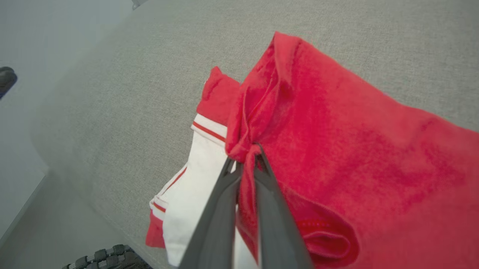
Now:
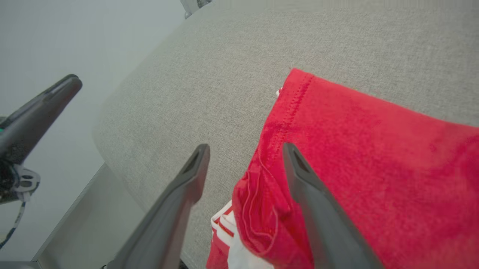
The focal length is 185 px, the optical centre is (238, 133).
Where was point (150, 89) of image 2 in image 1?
[90, 85]
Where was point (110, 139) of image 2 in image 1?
[49, 140]
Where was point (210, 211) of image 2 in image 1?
[150, 196]
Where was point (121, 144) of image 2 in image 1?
[61, 144]
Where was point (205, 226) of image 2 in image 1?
[146, 210]
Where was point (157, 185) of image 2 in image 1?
[100, 180]
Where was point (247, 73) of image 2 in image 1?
[184, 67]
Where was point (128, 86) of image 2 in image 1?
[66, 83]
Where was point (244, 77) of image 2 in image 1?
[182, 71]
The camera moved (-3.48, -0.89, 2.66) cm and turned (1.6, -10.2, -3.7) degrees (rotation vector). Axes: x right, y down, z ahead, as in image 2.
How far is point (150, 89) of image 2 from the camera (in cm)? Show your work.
Match in image 1: (90, 85)
Lens distortion: small
Without the rotation = (90, 85) rotated by (-1.6, 10.2, 3.7) degrees = (141, 88)
Shift in x = 141 - 150 = -9 px, too small to triangulate
Depth by eye ≈ 33.3 cm
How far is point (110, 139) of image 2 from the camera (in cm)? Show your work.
Match in image 1: (49, 140)
Lens distortion: too large to triangulate
Depth by eye ≈ 31.8 cm
